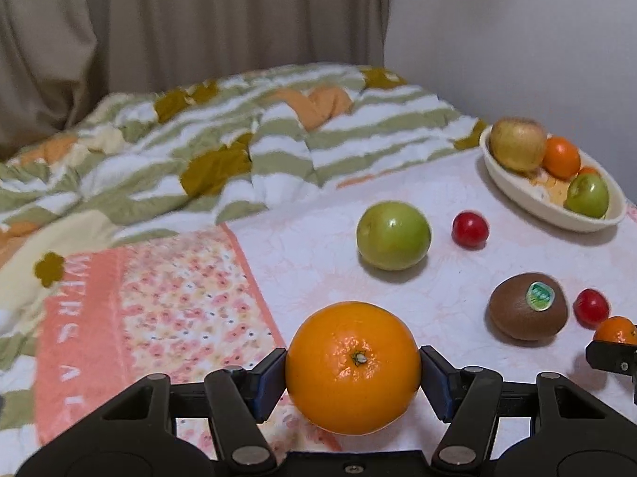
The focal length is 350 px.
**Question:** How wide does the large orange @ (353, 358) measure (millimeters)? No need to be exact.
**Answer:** 52 mm.

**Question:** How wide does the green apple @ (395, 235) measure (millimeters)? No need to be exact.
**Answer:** 56 mm.

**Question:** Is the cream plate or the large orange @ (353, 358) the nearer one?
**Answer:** The large orange.

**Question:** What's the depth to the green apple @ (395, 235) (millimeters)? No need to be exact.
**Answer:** 243 mm.

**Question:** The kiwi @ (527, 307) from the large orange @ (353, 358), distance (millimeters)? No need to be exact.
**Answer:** 146 mm.

